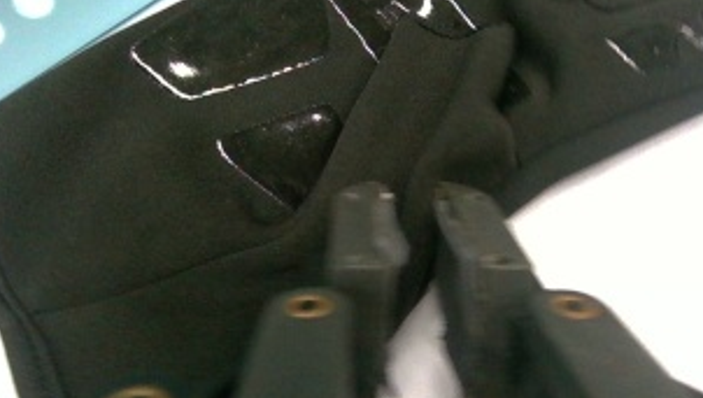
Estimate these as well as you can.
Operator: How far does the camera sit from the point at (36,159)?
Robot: Approx. 119 millimetres.
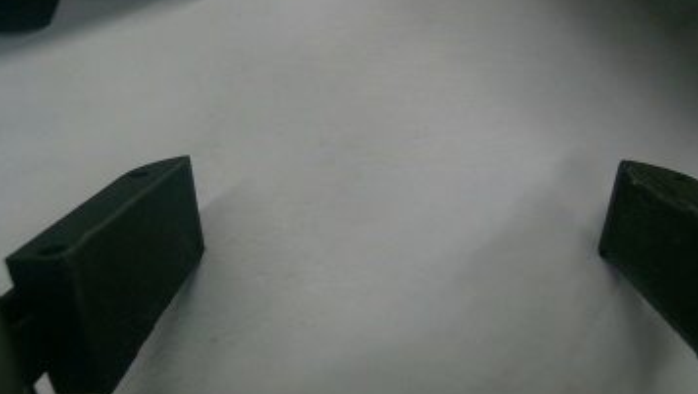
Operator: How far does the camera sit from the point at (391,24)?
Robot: Approx. 125 millimetres.
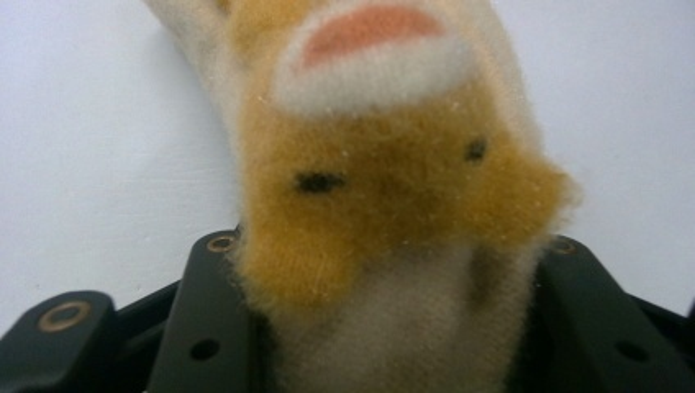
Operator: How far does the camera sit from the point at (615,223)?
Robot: Approx. 116 millimetres.
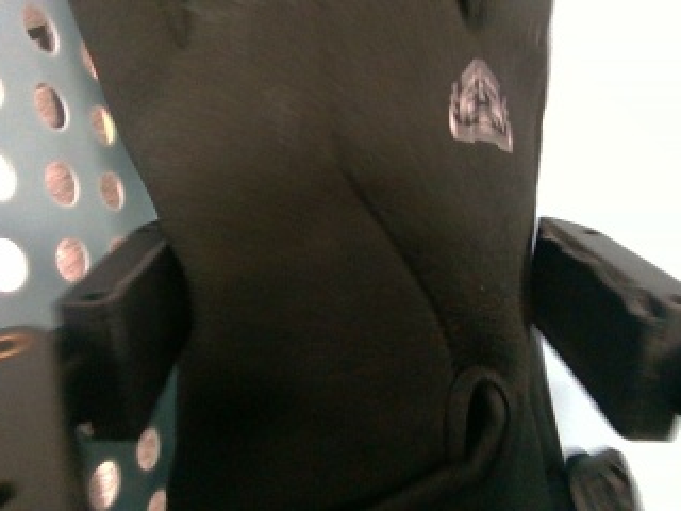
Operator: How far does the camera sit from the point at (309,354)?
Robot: Approx. 74 millimetres.
